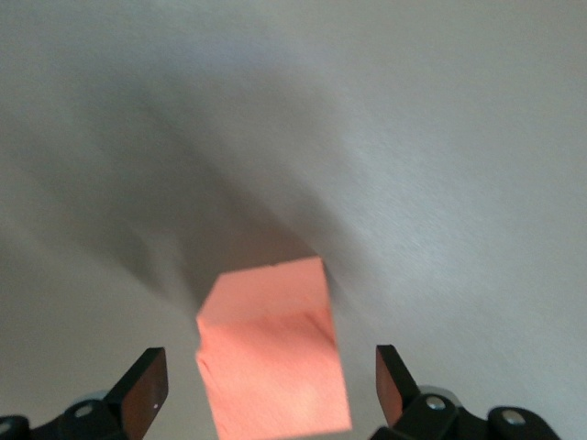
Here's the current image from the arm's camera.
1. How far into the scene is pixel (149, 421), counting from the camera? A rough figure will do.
About 13 cm
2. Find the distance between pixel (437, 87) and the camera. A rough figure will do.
About 18 cm
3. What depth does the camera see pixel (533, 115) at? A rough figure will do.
About 18 cm
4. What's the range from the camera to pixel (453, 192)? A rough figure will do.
About 19 cm
